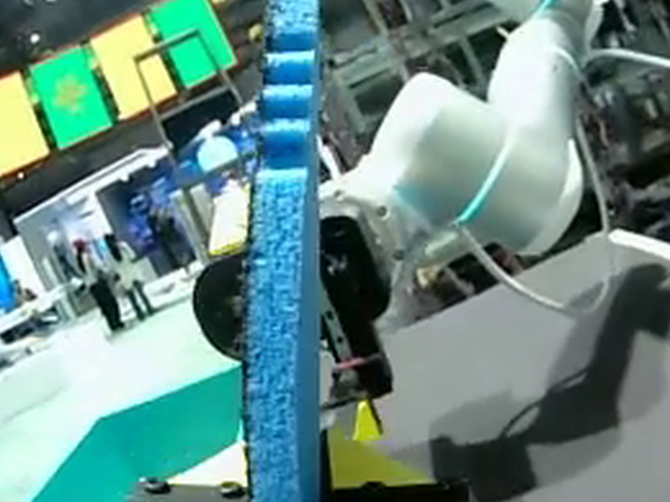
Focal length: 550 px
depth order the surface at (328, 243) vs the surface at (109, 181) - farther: The surface at (109, 181).
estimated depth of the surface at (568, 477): 1.4 feet.
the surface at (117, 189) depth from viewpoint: 20.0 feet.
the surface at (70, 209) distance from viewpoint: 19.7 feet.
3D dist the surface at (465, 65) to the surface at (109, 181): 16.3 feet.
